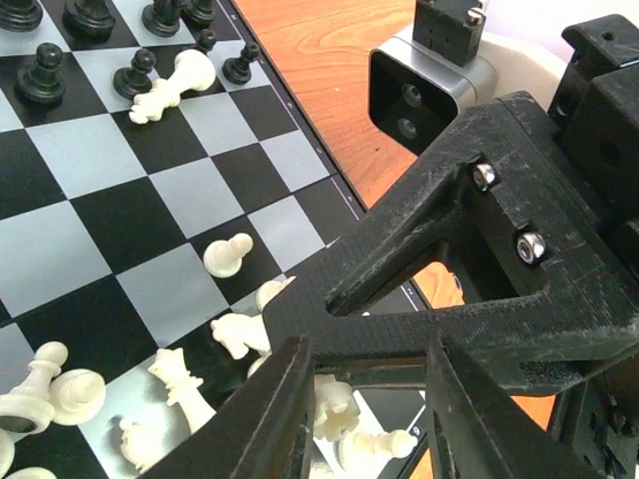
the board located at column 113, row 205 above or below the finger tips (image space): above
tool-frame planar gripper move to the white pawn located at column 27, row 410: 9 centimetres left / 3 centimetres down
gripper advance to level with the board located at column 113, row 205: 8 centimetres
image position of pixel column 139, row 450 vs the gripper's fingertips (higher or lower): lower
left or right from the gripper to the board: left
